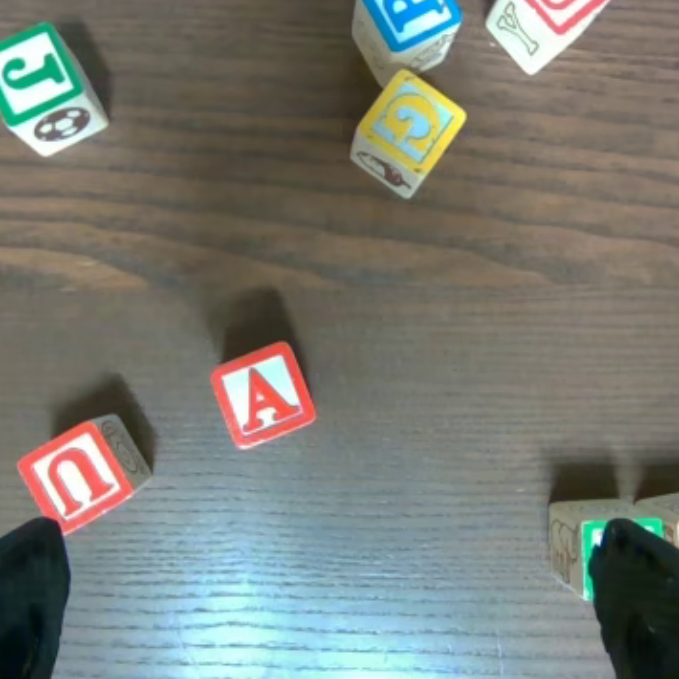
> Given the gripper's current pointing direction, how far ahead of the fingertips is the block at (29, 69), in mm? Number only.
165
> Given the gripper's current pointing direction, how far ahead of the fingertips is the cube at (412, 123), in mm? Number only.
162
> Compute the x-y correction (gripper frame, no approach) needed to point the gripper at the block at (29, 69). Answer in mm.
left by 104, then up by 61
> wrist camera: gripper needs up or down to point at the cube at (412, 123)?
up
